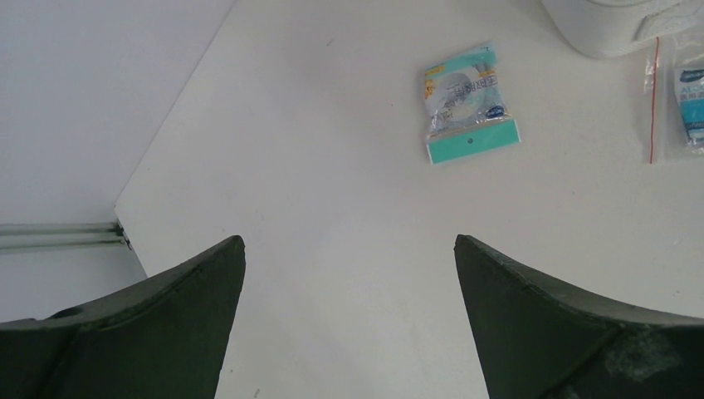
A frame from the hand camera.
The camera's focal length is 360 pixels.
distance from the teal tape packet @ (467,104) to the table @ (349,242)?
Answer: About 180 millimeters
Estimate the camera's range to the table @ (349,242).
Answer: About 384 millimeters
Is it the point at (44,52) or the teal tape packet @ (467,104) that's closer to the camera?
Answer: The teal tape packet @ (467,104)
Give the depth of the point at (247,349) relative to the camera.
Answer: About 449 millimeters
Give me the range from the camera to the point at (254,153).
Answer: About 457 millimeters
